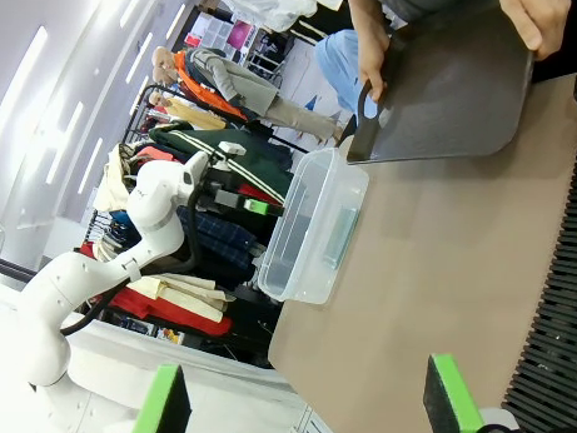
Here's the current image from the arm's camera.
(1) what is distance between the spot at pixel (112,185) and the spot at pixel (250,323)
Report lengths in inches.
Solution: roughly 36.6in
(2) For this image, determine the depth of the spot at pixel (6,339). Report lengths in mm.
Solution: 1429mm, roughly.
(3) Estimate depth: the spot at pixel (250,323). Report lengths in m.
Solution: About 2.169m.
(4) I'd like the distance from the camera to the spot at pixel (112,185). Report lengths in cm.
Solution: 185.8cm or so.
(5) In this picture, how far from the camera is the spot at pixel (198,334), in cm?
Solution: The depth is 200.0cm.
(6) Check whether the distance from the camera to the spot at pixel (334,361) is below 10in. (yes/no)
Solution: no
